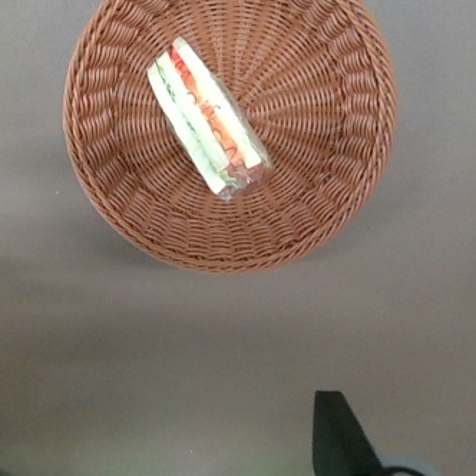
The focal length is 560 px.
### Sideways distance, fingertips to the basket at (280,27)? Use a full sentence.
Taken left-right from the claw, the basket is located 9.0 centimeters to the right.

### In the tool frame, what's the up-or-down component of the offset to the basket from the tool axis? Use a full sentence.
Measured in the wrist cam image, the basket's vertical distance from the end effector's aim line is 16.8 centimeters up.

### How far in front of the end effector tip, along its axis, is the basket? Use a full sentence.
The forward offset of the basket from the gripper's fingertips along the approach axis is 37.0 centimeters.

